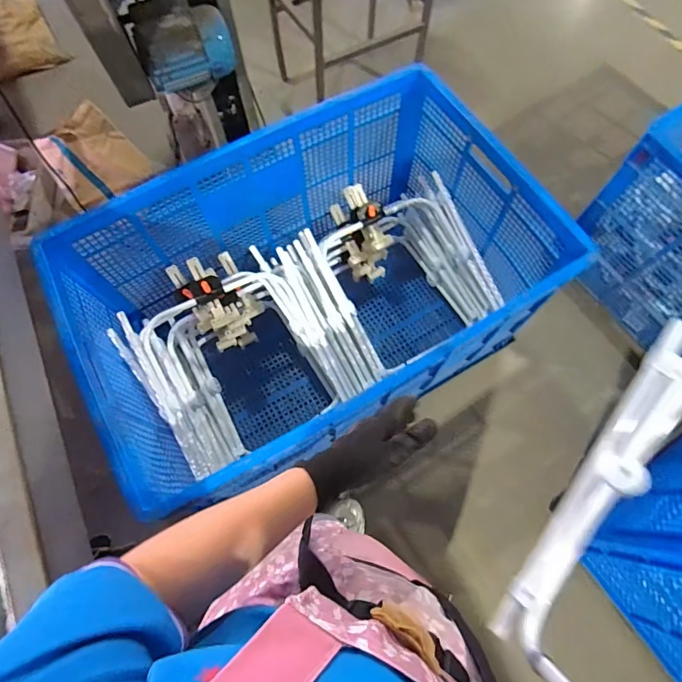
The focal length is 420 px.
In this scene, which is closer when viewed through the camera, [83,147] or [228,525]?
[228,525]

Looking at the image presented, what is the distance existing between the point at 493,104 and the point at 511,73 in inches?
5.85

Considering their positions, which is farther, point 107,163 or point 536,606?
point 107,163

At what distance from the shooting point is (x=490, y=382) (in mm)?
1529

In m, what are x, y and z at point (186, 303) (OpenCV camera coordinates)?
(-0.421, -0.103, 1.147)

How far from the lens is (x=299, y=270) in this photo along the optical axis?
122.3cm

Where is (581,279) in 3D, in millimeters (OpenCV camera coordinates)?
(863, -221, 1516)

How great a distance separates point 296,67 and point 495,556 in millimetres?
2248

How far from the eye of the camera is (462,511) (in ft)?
4.422

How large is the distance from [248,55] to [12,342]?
71.36 inches

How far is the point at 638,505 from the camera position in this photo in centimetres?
116.1

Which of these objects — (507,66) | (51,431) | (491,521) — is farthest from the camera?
(507,66)

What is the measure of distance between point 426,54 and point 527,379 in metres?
1.707

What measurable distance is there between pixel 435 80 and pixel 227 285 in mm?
765

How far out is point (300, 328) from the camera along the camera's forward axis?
3.987 feet

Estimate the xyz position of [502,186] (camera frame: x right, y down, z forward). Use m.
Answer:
(0.409, -0.392, 1.074)

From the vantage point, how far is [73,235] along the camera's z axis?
3.197ft

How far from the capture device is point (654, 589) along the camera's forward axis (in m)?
0.981

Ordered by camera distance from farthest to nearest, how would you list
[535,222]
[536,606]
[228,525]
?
1. [535,222]
2. [536,606]
3. [228,525]

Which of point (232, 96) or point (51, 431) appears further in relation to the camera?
point (232, 96)

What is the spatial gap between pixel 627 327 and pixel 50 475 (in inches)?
64.95

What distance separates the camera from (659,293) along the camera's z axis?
131.5 centimetres

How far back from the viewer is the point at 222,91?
167.1 centimetres
